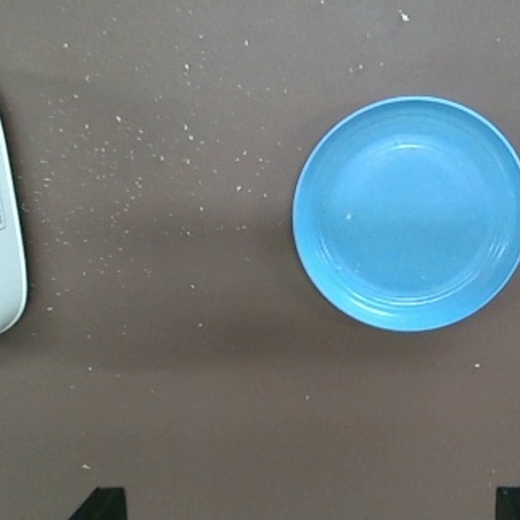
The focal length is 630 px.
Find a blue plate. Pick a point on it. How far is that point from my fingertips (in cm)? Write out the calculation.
Where the fingertips would meet: at (314, 499), depth ≈ 16.4 cm
Blue plate: at (414, 192), depth ≈ 52.8 cm
Ahead = object depth − fingertip depth = 52.8 − 16.4 = 36.4 cm
Right of the fingertips ≈ 6.2 cm
Down from the fingertips ≈ -12.3 cm
Total distance = √(ahead² + right² + down²) = √(36.4² + 6.2² + (-12.3)²) = 38.9 cm
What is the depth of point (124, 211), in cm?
52.7
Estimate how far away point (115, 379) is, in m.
0.57
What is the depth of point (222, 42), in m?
0.50
